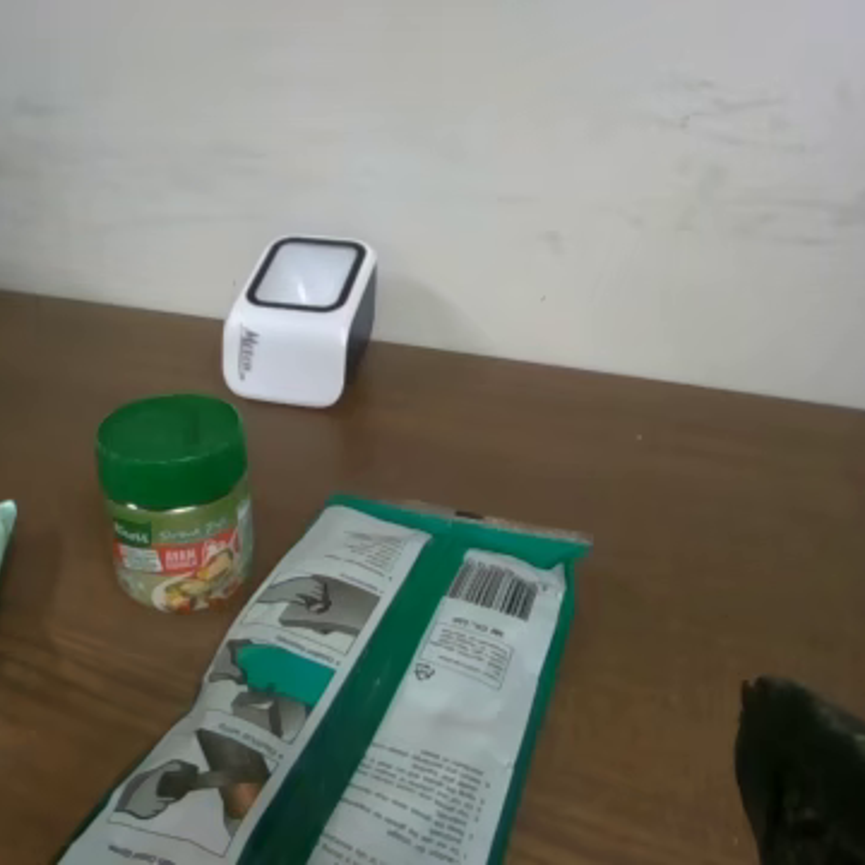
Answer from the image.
Which side should I shove the jar from, left or right, so it slides out of the frame across the closer side edge? -> right
To look directly at the jar, should a person facing the camera head-on turn left or right? -> right
